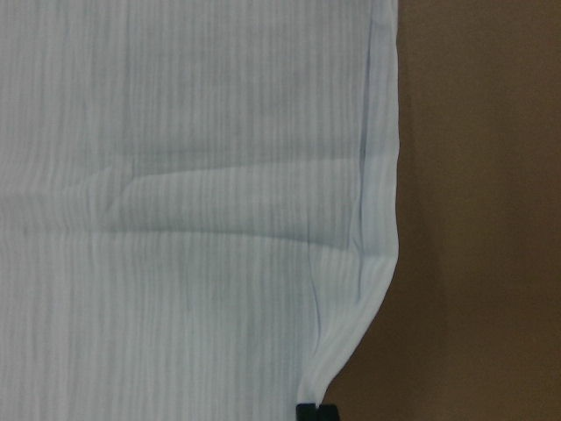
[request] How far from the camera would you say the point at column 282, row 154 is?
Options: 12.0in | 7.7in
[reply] 7.7in
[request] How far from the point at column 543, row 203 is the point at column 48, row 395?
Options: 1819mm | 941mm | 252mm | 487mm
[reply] 252mm
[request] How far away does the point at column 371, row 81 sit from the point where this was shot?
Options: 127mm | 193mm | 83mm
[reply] 193mm
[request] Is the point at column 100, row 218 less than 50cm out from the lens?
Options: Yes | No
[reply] Yes
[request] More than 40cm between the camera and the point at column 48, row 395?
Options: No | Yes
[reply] No
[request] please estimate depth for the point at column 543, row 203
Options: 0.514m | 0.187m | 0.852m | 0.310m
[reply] 0.187m
